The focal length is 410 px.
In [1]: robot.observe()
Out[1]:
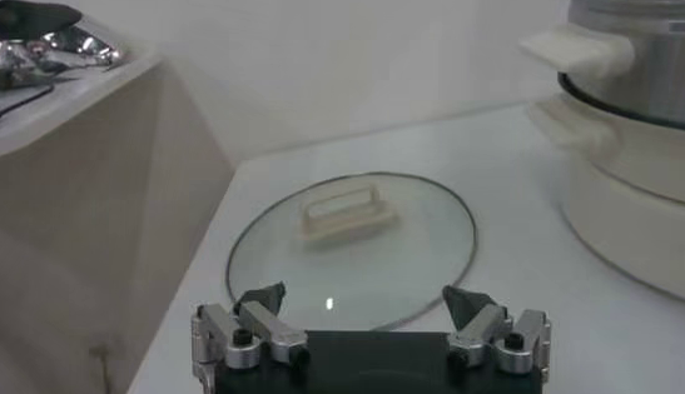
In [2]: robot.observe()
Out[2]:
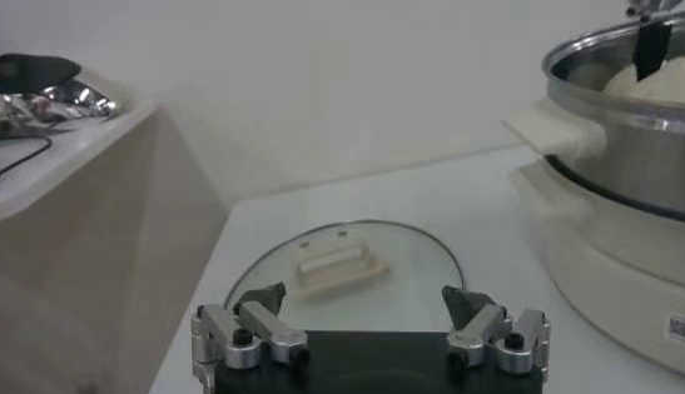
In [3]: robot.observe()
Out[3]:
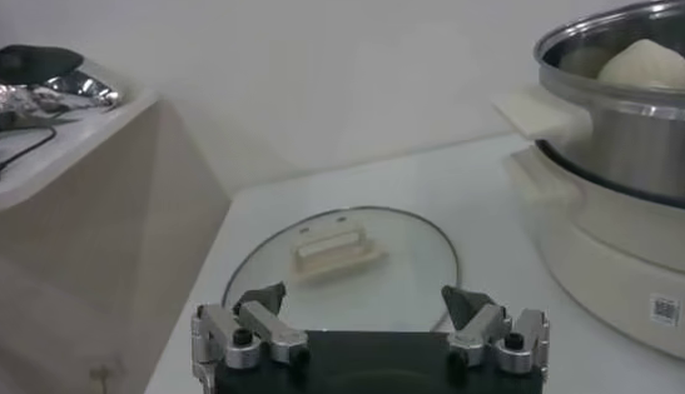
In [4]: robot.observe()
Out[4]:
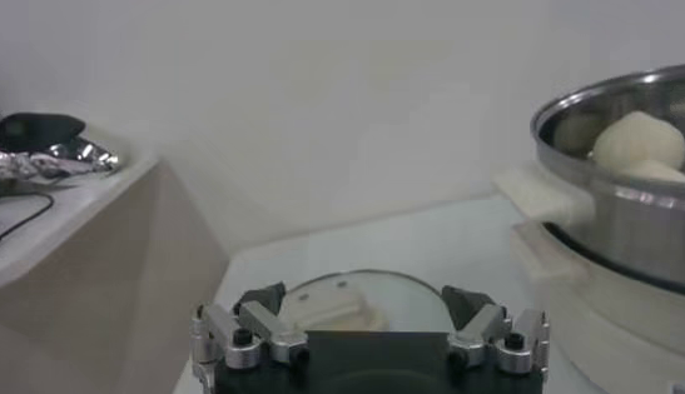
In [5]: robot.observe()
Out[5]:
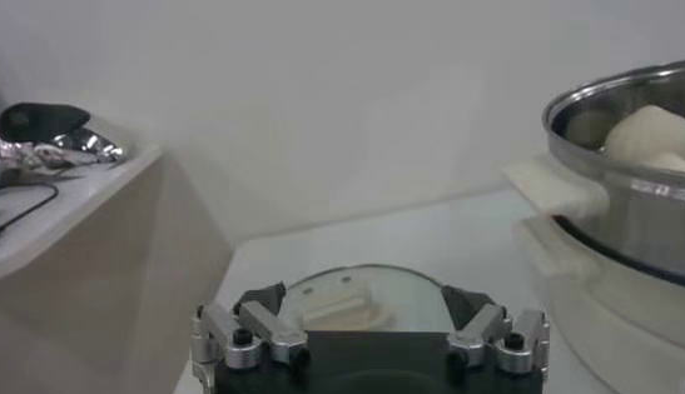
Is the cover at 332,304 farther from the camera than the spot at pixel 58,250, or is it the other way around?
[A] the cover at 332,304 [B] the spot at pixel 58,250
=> B
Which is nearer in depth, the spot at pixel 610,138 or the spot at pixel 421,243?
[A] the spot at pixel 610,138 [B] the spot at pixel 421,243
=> A
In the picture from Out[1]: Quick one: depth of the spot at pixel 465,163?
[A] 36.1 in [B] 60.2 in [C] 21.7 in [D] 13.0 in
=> C
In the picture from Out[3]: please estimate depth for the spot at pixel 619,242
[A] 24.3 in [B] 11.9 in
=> B
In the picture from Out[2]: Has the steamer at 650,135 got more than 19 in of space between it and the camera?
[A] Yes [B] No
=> B
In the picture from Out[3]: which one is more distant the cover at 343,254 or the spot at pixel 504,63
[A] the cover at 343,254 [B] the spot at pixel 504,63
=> B
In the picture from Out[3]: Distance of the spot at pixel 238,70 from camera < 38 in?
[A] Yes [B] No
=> A
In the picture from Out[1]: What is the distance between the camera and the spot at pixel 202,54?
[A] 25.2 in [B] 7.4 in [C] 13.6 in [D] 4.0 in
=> A
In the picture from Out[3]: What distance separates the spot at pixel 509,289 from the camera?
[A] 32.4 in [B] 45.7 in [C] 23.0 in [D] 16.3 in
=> D
